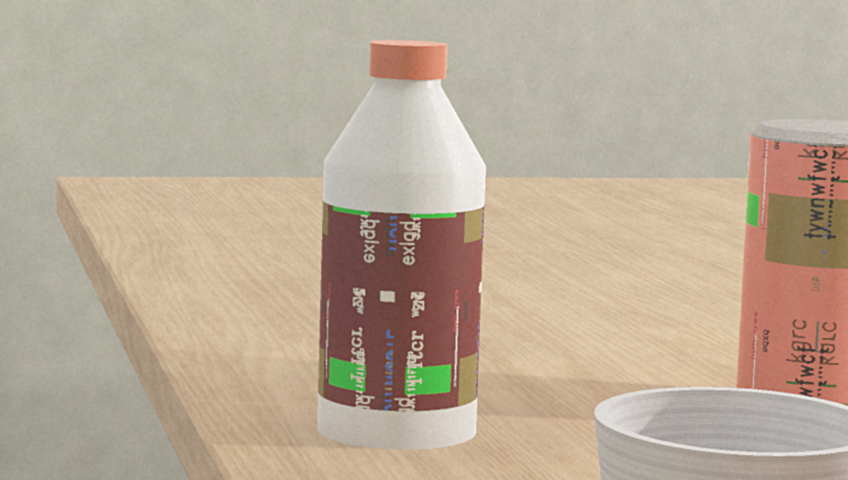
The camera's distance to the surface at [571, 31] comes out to 394.4 cm.
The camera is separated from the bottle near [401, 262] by 80.8 cm.
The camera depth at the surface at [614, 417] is 55.8 cm.
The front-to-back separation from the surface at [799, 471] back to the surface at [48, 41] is 284.4 cm.
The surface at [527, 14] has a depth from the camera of 388.1 cm.
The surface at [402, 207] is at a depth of 80.5 cm.
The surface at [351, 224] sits 81.2 cm from the camera.
